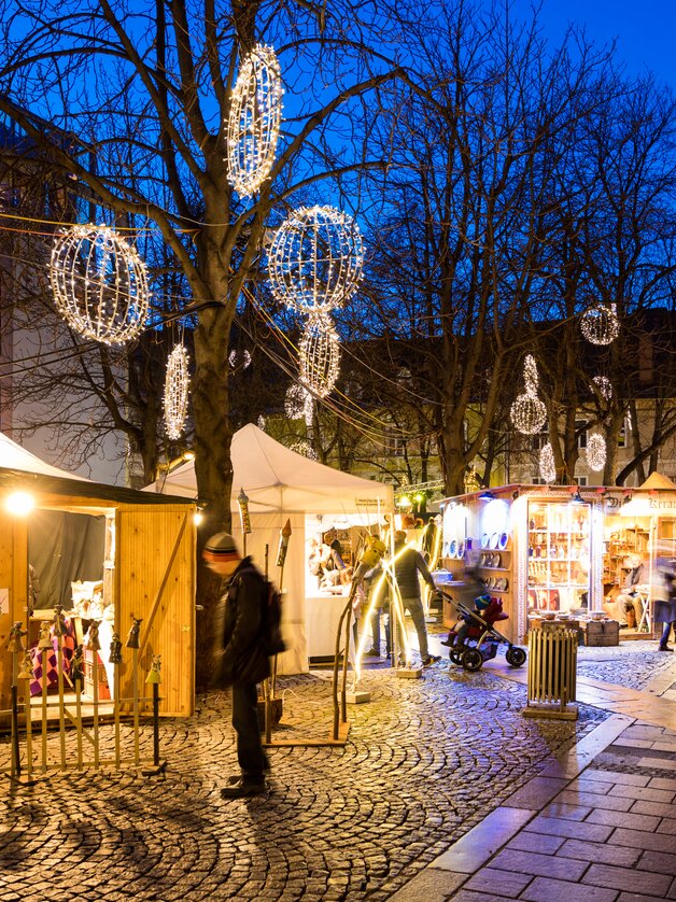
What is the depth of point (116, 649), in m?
7.234
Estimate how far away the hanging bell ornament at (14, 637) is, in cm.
691.0
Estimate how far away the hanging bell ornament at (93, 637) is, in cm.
886.7
